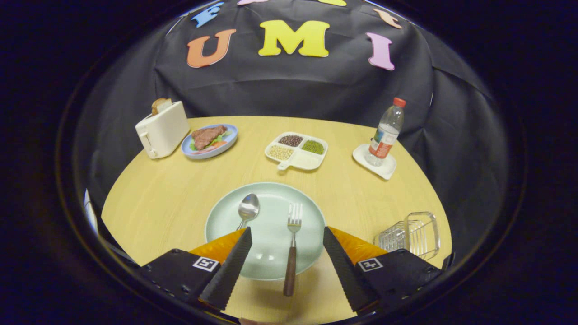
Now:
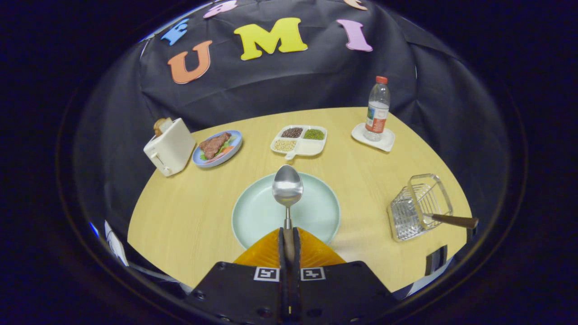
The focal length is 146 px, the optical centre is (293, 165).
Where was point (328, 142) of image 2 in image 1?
[326, 158]
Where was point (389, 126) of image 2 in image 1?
[393, 153]
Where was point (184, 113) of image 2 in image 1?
[187, 97]
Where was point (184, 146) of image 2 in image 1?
[177, 131]
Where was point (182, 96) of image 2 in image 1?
[190, 80]
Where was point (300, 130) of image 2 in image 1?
[300, 139]
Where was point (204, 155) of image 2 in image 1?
[194, 145]
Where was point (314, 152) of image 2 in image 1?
[309, 167]
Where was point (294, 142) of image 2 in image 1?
[291, 151]
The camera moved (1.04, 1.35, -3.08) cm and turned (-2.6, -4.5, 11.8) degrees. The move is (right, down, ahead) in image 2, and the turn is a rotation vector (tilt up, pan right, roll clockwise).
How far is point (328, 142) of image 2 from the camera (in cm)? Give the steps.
Match in image 1: (326, 158)
Lens distortion: small
Corrected for the turn = (326, 158) rotated by (2.6, 4.5, -11.8) degrees = (335, 143)
Shift in x = 335 - 328 = 7 px, too small to triangulate
Depth ≈ 43.8 cm
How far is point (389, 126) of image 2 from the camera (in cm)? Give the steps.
Match in image 1: (393, 153)
Lens distortion: too large to triangulate
Depth ≈ 46.6 cm
